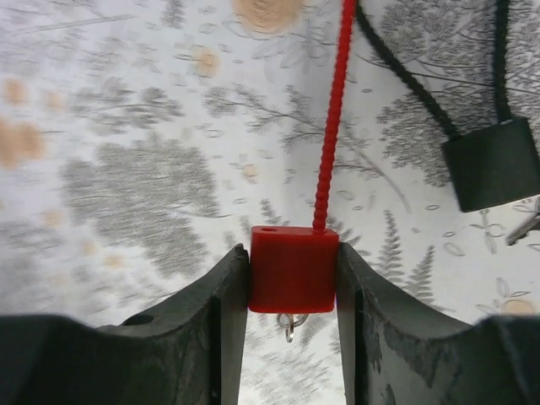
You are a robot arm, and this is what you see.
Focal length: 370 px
how far apart the black block at x=494, y=163 and the worktop at x=127, y=186
[centimeters] A rough figure will do.
23 cm.
Find the distance between the black block at x=494, y=163 and the camera. [centimeters] A rough figure will do.
14 cm.
What's the range from the camera to the red lock at x=293, y=283? [centimeters] A rough figure will do.
13 cm.
Tell me how far into the scene the worktop at x=127, y=186 sits, measured from the camera. [centimeters] A rough figure will do.
27 cm.
Work out how far the red block at x=291, y=261 is from the camera's viewpoint. [centimeters] A rough figure will do.
13 cm.
Estimate the camera's range to the point at x=157, y=139. [centimeters] A rough figure will do.
24 cm.
The point at x=515, y=35 to the red lock at x=293, y=283, how far? [centimeters] A rough figure will do.
13 cm.
